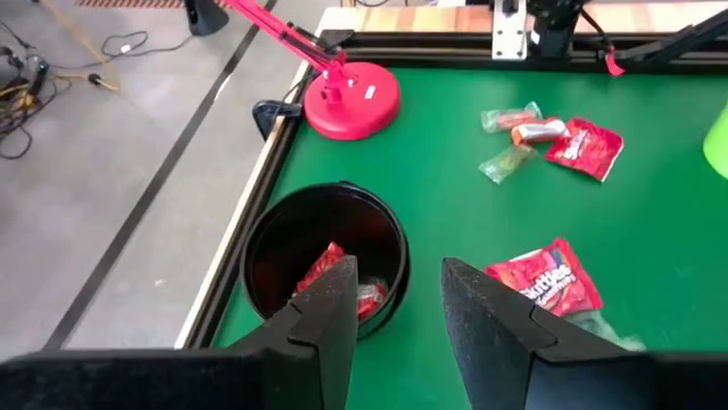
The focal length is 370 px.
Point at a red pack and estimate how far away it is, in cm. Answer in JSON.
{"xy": [587, 152], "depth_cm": 46.5}
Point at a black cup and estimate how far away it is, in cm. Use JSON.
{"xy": [330, 212], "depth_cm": 38.8}
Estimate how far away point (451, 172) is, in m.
0.486
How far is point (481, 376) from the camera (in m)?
0.078
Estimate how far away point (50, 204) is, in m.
1.737
